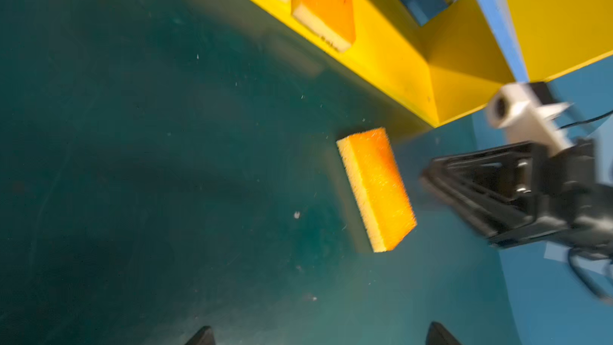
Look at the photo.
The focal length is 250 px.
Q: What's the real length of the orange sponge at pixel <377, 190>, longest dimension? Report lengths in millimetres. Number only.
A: 111
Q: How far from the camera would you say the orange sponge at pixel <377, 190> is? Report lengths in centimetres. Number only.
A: 24.8
